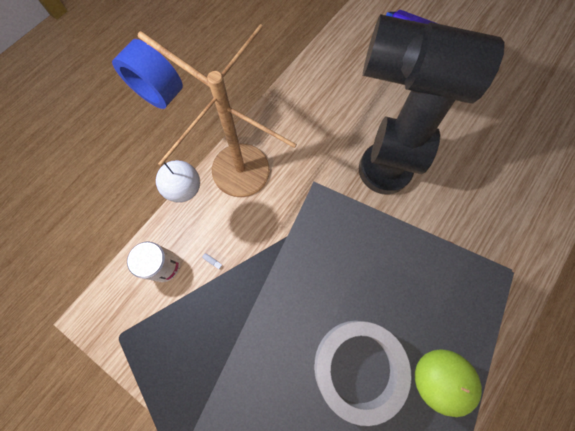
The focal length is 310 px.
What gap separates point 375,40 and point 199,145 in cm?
125.9

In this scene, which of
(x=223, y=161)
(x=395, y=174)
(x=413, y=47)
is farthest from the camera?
(x=223, y=161)

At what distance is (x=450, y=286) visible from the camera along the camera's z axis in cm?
40.2

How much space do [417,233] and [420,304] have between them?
0.093 m

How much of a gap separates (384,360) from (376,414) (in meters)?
0.059

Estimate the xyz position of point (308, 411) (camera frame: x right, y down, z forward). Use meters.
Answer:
(0.024, 0.227, 0.358)

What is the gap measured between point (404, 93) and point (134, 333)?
91.6cm

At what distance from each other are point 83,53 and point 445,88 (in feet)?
6.666

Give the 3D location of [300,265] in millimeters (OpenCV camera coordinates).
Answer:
(16, 65, 405)

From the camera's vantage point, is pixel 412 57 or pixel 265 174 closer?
pixel 412 57

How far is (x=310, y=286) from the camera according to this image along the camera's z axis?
1.305 ft

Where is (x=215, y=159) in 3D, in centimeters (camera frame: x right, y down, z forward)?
(-18.1, -14.3, 78.6)

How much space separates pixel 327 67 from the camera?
89.0 cm

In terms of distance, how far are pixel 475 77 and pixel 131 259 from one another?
2.240 feet

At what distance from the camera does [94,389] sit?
4.260 feet

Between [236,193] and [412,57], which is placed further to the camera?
[236,193]

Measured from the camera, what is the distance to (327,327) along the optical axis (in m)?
0.384

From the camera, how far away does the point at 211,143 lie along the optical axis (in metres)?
1.632

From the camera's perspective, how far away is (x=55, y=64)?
174.2cm

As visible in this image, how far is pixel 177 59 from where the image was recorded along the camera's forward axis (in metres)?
0.482

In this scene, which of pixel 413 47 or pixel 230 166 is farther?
pixel 230 166

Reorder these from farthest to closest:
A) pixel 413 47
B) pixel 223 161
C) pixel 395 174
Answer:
pixel 223 161 > pixel 395 174 > pixel 413 47

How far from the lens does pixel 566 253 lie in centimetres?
75.7
